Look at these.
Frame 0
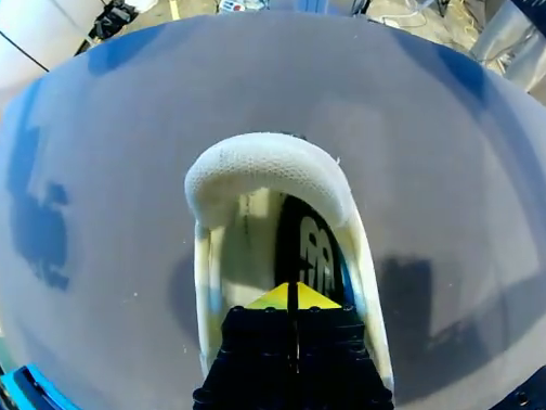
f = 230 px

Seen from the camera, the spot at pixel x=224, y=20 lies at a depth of 19.3 centimetres.
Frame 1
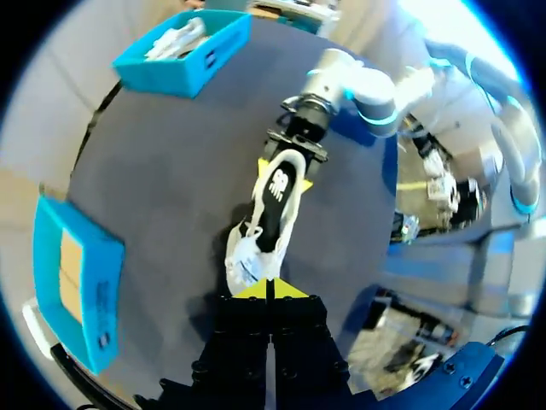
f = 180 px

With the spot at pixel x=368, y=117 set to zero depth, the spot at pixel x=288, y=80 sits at 11.6 centimetres.
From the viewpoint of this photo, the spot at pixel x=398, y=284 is 59.8 centimetres away.
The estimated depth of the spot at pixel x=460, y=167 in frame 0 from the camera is 16.1 centimetres.
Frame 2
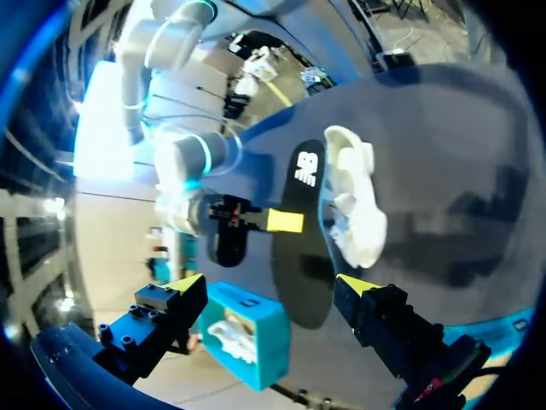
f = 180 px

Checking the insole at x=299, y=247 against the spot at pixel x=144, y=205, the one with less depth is the insole at x=299, y=247.
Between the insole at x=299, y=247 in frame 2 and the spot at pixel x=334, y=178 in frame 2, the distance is 18.2 centimetres.
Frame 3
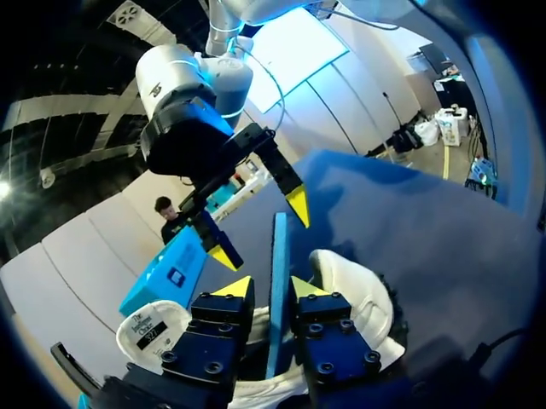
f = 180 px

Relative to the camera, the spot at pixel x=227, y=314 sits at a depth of 7.3 centimetres.
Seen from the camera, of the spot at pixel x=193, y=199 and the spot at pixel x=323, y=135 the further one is the spot at pixel x=323, y=135.
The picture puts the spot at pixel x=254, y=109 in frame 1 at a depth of 41.3 centimetres.
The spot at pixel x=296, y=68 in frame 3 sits 120.9 centimetres from the camera.
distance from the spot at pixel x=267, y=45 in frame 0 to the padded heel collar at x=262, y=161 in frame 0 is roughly 18.1 centimetres
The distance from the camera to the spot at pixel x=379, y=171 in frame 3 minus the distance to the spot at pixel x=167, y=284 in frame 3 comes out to -7.7 centimetres.
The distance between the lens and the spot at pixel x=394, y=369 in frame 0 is 15.0 centimetres.
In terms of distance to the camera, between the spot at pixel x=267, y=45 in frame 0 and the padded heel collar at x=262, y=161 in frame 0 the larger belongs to the spot at pixel x=267, y=45 in frame 0.
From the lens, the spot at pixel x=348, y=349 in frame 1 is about 36.0 centimetres away.
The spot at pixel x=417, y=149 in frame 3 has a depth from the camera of 146.2 centimetres.
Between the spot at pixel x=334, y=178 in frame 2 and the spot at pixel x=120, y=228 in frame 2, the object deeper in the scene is the spot at pixel x=120, y=228 in frame 2.
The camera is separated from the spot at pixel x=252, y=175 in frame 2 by 65.0 centimetres.
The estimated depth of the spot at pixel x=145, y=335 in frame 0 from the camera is 16.9 centimetres.
